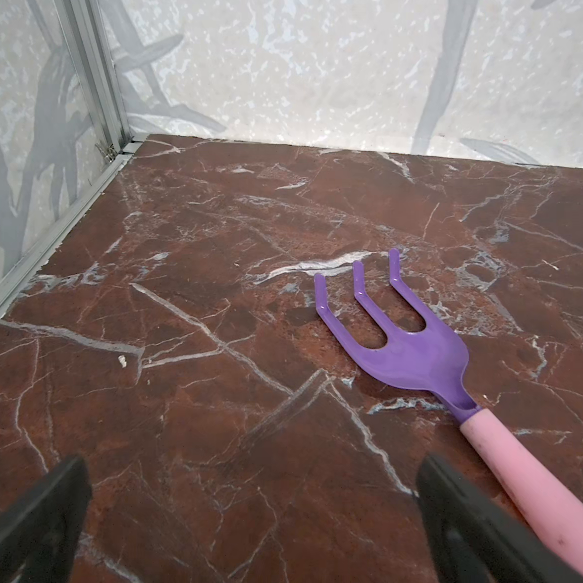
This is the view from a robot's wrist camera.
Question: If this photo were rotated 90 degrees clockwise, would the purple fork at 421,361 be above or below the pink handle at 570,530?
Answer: above

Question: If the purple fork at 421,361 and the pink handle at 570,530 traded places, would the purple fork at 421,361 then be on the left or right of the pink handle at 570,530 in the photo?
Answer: right

